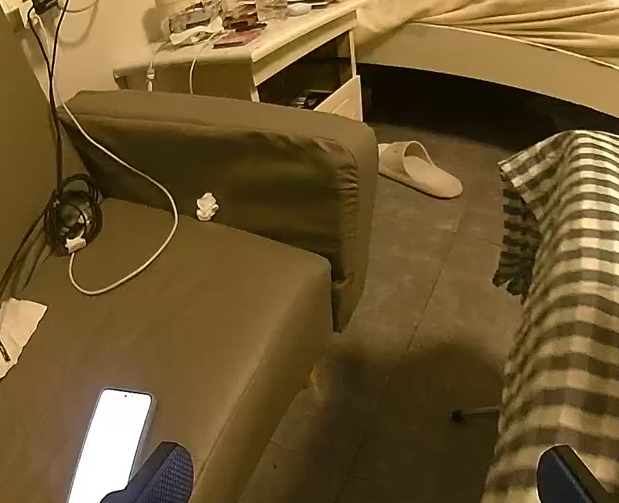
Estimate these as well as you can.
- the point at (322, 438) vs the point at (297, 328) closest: point at (297, 328)
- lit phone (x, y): (109, 451)
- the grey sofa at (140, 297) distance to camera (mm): 511
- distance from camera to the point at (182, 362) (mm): 435
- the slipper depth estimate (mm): 1072
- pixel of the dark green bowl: not in frame
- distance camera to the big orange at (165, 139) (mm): not in view
